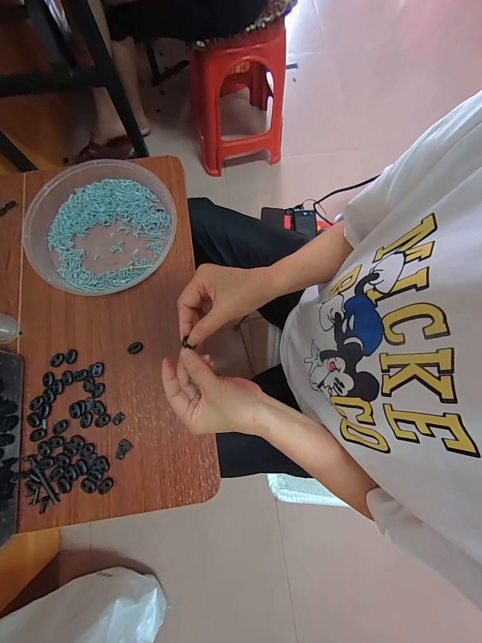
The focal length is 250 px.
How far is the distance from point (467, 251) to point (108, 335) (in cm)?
43.0

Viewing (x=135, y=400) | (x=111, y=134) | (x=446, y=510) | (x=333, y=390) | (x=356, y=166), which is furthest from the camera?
(x=356, y=166)

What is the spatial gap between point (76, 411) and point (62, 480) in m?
0.094

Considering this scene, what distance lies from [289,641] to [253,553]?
250 millimetres

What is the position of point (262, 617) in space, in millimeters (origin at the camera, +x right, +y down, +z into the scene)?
(76, 1042, 874)

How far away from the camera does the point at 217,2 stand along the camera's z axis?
64.2 cm

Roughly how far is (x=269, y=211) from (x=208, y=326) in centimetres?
66.4

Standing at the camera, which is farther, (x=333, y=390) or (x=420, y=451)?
(x=333, y=390)

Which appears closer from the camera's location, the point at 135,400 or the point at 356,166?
the point at 135,400

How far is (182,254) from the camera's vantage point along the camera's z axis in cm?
42.3

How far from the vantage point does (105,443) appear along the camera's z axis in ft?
1.175

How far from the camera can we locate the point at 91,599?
1.919 ft

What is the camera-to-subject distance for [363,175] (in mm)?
1217

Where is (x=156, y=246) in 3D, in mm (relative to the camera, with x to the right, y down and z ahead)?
(-143, -127, 422)

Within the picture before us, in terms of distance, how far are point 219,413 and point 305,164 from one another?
1.237 meters

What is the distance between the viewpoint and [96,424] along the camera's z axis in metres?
0.360

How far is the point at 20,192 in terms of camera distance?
44.3 centimetres

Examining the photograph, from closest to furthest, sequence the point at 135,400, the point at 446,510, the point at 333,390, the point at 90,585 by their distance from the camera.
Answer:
the point at 446,510, the point at 333,390, the point at 135,400, the point at 90,585

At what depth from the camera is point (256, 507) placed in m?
1.170

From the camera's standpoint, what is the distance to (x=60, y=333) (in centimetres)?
39.0

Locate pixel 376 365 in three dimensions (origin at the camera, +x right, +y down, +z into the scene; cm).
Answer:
(12.6, 4.1, 23.2)

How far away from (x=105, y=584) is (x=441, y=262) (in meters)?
0.998

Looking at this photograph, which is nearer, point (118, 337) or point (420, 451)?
point (420, 451)
